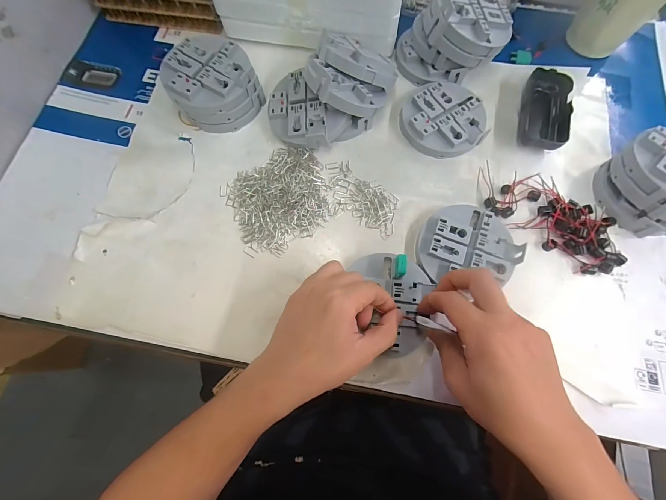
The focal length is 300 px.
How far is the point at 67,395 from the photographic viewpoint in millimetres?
1033

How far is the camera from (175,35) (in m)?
0.44

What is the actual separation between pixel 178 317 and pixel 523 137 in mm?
460

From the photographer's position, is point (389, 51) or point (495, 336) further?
point (389, 51)

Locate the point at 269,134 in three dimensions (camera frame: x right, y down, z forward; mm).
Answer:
(-82, -149, 386)

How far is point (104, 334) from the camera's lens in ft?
1.01

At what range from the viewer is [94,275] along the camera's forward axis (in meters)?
0.33

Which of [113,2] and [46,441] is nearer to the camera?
[113,2]

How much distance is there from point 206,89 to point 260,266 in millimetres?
212

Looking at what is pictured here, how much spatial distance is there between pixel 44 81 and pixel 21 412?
1.11 m

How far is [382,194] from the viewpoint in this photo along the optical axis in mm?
354

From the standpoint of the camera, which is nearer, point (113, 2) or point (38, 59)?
point (38, 59)

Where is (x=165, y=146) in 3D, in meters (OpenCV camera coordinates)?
(-0.212, -0.130, 0.380)

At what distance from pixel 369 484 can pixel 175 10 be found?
667mm

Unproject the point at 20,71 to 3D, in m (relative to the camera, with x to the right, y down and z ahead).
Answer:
(-0.385, -0.219, 0.370)

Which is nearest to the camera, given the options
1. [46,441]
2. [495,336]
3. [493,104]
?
[495,336]

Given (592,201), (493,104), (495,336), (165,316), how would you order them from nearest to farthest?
(495,336)
(165,316)
(592,201)
(493,104)

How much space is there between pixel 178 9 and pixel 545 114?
52.0 centimetres

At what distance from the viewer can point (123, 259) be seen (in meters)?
0.34

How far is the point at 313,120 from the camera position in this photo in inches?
14.23

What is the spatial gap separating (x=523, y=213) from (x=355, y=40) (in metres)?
0.30

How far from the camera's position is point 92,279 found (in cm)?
33.0

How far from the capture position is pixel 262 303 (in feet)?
1.06
